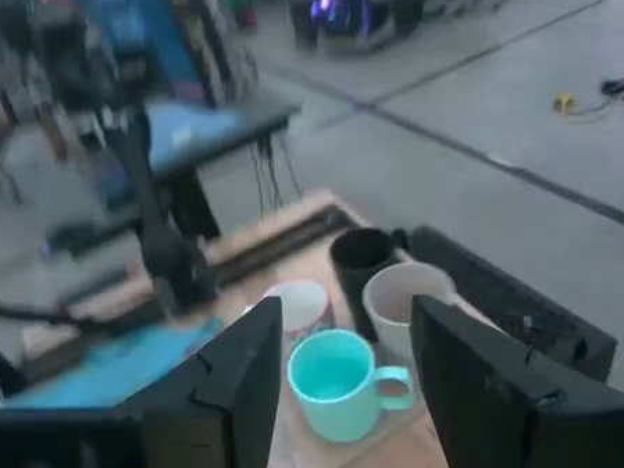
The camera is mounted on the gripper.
From the lens, the turquoise mug near 337,378 is about 47.1 cm away.
Straight-line distance, the surface at 584,154 to the turquoise mug near 337,378: 245.7 cm.
The camera depth at the surface at 299,268 is 91.2 cm.
The z-distance from the camera to the surface at 185,59 is 99.1 cm.
The surface at 521,99 lies at roughly 300.7 cm from the camera.
A straight line from the surface at 245,397 to the surface at 89,218 would be 115.8 cm long.
Of the two, the surface at 89,218 and the surface at 528,395, the farther is the surface at 89,218.
The distance between the lens and the surface at 584,154 is 239.8 cm.
